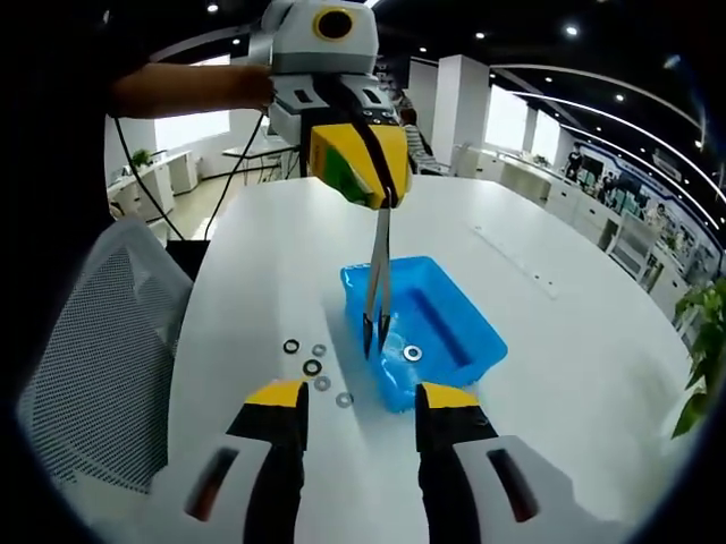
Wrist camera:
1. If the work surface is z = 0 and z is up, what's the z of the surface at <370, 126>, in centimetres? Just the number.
21.2
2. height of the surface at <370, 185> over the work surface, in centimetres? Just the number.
18.8
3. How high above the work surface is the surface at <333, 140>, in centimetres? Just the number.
20.6
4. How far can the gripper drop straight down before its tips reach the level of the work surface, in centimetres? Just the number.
9.0
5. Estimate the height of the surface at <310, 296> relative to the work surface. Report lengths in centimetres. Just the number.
0.0
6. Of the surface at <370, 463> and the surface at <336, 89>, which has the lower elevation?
surface at <370, 463>
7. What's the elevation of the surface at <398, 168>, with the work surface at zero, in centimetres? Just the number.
19.4
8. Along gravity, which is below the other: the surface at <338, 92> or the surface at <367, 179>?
surface at <367, 179>
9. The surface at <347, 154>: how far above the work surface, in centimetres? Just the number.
20.0
